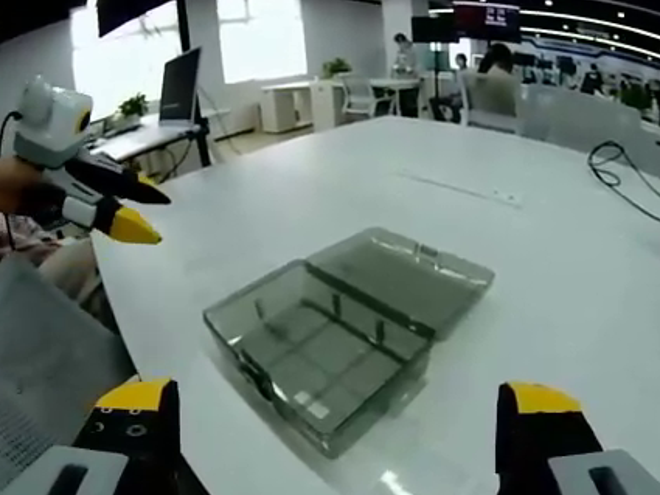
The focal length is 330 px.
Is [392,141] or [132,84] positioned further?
[132,84]

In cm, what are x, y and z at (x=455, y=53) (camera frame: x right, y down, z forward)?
(157.3, -244.6, 339.8)

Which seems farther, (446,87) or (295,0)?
(295,0)

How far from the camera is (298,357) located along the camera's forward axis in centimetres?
27.9

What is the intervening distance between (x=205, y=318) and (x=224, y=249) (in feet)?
0.69

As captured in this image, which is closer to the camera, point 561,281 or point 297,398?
point 297,398

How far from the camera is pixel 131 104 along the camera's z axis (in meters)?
2.61

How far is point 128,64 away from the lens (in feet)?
11.21

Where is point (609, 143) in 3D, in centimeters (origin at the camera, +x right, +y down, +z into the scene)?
(71.8, -26.5, 58.5)

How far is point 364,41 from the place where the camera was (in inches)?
219.44

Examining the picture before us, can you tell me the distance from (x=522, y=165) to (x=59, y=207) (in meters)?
0.87

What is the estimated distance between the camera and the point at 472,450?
0.18 m

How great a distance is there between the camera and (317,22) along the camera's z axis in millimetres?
4908

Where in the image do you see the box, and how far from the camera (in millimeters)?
(339,328), 306 millimeters

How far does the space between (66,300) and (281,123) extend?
4.81m

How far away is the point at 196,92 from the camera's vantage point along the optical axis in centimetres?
80.3

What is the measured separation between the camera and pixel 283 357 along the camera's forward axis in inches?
11.00

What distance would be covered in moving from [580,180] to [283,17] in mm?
5649
